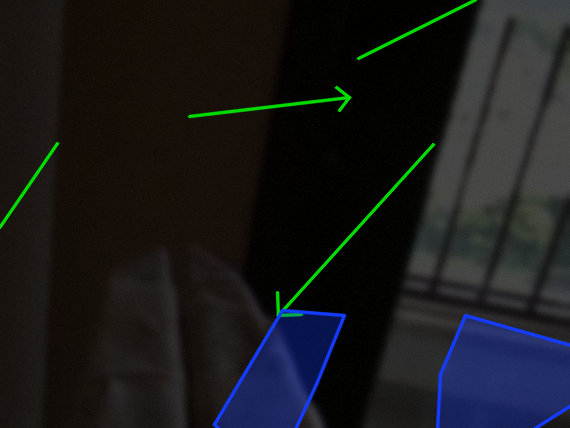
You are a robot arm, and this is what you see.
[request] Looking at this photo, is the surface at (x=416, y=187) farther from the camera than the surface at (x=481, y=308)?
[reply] No
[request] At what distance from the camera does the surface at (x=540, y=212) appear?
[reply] Roughly 2.27 meters
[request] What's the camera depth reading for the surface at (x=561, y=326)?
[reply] Roughly 2.32 meters
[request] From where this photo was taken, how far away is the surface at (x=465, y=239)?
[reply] Roughly 2.30 meters
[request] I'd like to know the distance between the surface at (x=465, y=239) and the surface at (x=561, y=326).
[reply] Roughly 0.32 meters
